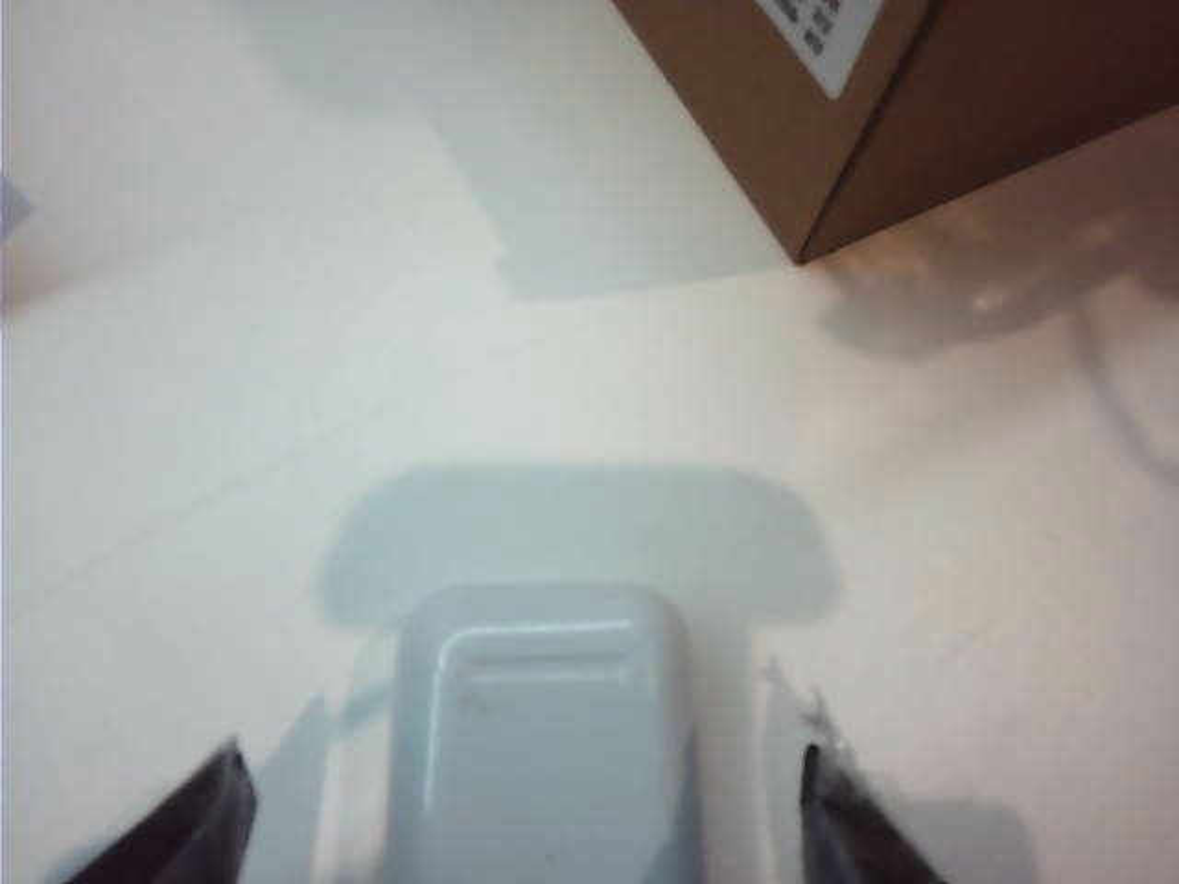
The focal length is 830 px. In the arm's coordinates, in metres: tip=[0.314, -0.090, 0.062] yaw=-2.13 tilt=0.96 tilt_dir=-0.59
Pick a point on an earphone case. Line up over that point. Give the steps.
Earphone case: pixel (536, 739)
Spot straight below the gripper: (526, 789)
Error right in the image ≈ 0.001 m
Error up in the image ≈ 0.006 m
Image right, in the arm's axes = (cos(yaw), sin(yaw)) = (cos(-2.13), sin(-2.13)) = (-0.531, -0.848)
Image up, in the arm's axes = (-sin(yaw), cos(yaw)) = (0.848, -0.531)
Move = error right · image right + error up · image up = 0.001 · (-0.531, -0.848) + 0.006 · (0.848, -0.531) = (0.005, -0.004) m
Target = tip + move = (0.314, -0.090) + (0.005, -0.004) = (0.319, -0.094) m
Distance to move = √(0.005² + (-0.004)²) = 0.006 m
Lined up before the move (within 0.02 m)? 0.006 < 0.02, so yes
